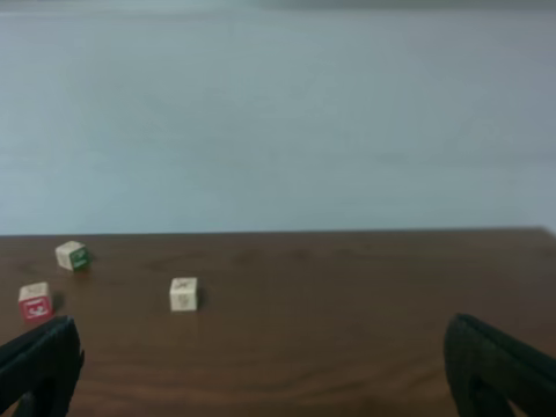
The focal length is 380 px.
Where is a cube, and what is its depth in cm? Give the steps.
Pixel: (72, 256)
Edge pixels: (67, 242), (76, 269)
Apparent size = √((76 - 67)² + (269 - 242)²) = 28 px
Physical size ≈ 4.3 cm
Depth = focal length · physical size / apparent size = 380 · 4.3 / 28 = 58.4 cm
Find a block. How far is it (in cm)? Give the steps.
Pixel: (183, 290)
Edge pixels: (184, 278), (184, 311)
Apparent size = 311 - 278 = 33 px
Physical size ≈ 4.0 cm
Depth = focal length · physical size / apparent size = 380 · 4.0 / 33 = 46.1 cm
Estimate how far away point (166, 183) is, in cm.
64.1
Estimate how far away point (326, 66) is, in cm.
57.6
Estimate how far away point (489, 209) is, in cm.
65.6
